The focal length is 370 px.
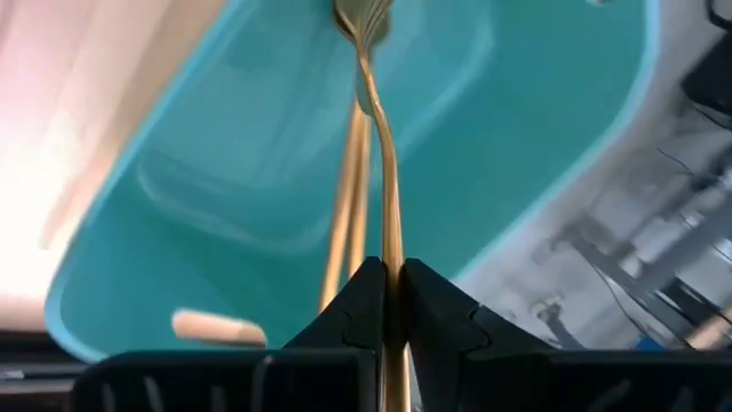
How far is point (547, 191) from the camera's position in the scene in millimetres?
164

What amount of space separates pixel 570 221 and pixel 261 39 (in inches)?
97.86

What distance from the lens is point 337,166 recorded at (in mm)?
203

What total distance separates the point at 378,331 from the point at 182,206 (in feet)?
0.475

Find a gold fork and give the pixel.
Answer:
(376, 104)

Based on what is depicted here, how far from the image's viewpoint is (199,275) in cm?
16.7

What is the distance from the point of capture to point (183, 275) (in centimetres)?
16.0

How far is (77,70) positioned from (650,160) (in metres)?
2.725

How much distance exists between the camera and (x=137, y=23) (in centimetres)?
13.2

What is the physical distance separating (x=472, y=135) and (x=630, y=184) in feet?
8.584

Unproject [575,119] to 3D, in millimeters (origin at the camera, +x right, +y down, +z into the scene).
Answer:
(93, -39, 161)

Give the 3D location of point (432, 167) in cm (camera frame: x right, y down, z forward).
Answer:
(3.8, -2.2, 20.0)

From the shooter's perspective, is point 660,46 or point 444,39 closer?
point 444,39

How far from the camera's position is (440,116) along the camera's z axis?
0.671ft

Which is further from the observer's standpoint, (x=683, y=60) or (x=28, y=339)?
(x=683, y=60)

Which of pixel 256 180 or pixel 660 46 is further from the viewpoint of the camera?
pixel 660 46

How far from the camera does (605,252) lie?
237.5 centimetres

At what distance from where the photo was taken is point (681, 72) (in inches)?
69.10
